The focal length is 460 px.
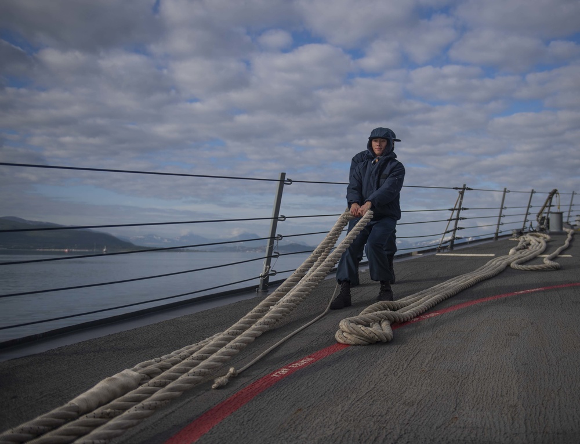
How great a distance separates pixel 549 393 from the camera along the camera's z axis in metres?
1.81

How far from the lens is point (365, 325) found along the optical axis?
2.68 meters

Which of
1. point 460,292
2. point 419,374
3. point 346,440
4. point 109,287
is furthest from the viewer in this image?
point 109,287

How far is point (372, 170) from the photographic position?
3740 millimetres

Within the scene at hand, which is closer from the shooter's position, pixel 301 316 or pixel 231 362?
pixel 231 362

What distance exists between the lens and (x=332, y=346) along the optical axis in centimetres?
249

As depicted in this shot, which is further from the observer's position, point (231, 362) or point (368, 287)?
point (368, 287)

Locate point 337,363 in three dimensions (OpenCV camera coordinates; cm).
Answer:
(23, 68, 221)

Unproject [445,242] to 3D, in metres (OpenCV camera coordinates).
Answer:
(2.66, 0.35, 7.89)

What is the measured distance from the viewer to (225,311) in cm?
350

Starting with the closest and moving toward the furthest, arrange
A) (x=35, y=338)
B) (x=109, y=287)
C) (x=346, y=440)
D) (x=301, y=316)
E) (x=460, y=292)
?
(x=346, y=440)
(x=35, y=338)
(x=301, y=316)
(x=460, y=292)
(x=109, y=287)

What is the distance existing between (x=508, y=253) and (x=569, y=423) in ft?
19.9

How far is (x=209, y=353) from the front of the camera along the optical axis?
2156 millimetres

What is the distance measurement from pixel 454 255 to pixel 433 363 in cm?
523

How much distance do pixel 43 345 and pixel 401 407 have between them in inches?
81.1

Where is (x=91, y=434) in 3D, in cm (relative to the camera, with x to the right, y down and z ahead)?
(-61, 65, 142)

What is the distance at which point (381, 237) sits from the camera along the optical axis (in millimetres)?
3570

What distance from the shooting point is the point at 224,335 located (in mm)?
2312

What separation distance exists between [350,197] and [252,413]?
7.74 ft

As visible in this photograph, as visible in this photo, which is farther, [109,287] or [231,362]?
[109,287]

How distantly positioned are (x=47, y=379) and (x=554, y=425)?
6.73 feet

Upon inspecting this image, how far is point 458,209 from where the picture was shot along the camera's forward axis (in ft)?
25.0

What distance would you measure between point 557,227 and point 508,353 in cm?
1015
